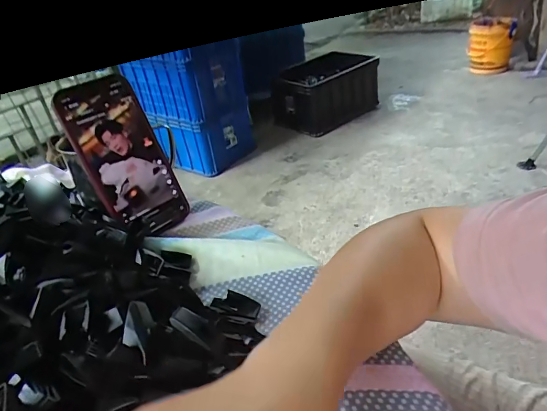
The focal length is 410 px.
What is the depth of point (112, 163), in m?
0.401
